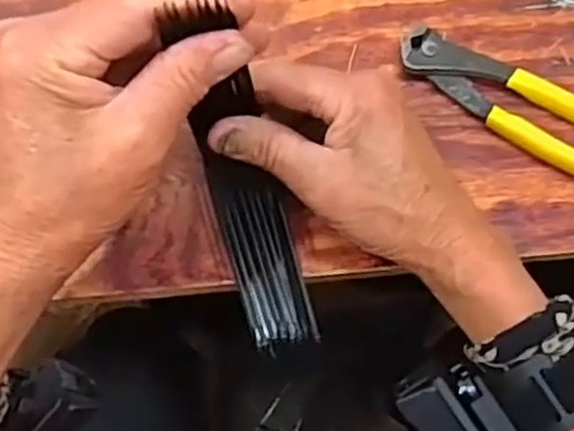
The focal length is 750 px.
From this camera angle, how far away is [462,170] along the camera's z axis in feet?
1.315

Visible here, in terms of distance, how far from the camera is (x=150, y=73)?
290 millimetres

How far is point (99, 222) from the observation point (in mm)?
286

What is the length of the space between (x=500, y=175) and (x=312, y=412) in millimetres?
782

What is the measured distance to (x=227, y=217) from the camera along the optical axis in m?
0.391

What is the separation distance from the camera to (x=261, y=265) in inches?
15.20

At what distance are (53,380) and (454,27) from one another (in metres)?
0.287

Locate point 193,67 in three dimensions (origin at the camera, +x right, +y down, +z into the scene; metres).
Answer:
(-0.036, -0.057, 0.293)

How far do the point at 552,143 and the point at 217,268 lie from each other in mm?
189

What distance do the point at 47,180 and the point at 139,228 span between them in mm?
119

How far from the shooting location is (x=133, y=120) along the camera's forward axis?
0.281 m

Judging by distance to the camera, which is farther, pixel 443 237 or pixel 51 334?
pixel 51 334

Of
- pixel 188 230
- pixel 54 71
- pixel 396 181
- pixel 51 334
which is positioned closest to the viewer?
pixel 54 71

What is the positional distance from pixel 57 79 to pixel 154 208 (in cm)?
13.5

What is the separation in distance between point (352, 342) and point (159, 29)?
0.898 m

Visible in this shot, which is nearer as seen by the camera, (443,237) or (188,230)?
(443,237)

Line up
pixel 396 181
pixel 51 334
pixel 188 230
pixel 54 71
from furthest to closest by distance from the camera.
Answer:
pixel 51 334
pixel 188 230
pixel 396 181
pixel 54 71

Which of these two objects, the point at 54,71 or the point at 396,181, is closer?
the point at 54,71

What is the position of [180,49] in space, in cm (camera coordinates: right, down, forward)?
(-4.1, -6.4, 29.2)

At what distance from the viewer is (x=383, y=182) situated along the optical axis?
32.9 cm

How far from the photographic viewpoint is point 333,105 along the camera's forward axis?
0.335m

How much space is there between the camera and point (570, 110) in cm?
40.2

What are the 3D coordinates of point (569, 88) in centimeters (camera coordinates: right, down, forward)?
(16.1, -7.2, 41.4)
